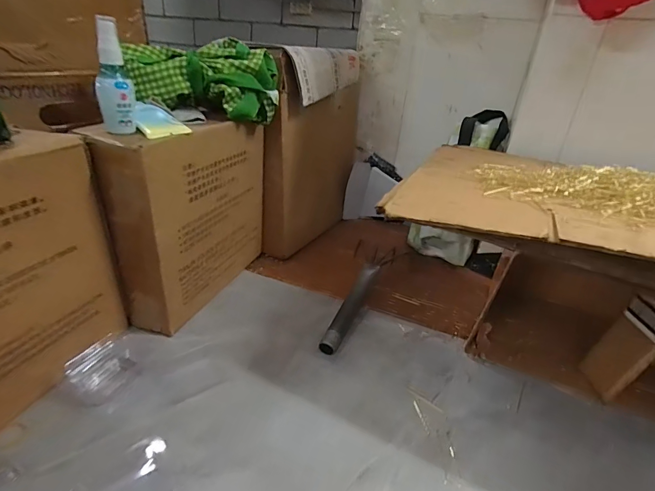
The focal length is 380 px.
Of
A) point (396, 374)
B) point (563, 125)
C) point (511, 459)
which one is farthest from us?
point (563, 125)

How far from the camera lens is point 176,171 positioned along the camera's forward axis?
1.546 feet

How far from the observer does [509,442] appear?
440 mm

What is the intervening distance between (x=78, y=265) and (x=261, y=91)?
34.7cm

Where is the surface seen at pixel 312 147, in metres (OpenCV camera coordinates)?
(-0.029, -0.194, 0.746)

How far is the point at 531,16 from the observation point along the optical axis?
0.732 m

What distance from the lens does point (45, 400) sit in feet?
1.428

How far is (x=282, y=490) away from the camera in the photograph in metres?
0.372

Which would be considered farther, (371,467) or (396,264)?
(396,264)

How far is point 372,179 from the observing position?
0.929m

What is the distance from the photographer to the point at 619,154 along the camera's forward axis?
2.219ft

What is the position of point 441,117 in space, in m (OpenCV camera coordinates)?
(0.259, -0.293, 0.860)

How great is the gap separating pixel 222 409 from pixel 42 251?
0.858ft

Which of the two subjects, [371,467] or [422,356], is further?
[422,356]

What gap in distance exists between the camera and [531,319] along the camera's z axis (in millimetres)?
641

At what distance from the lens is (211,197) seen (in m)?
0.557

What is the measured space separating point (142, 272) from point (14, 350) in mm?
151

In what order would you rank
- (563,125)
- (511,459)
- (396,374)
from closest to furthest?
1. (511,459)
2. (396,374)
3. (563,125)

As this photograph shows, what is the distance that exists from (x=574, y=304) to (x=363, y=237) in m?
0.452

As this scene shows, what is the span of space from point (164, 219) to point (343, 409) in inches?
12.66

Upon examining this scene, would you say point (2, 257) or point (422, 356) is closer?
point (2, 257)

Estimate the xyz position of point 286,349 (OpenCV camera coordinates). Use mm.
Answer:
(-58, 147, 532)

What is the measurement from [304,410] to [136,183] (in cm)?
33.3
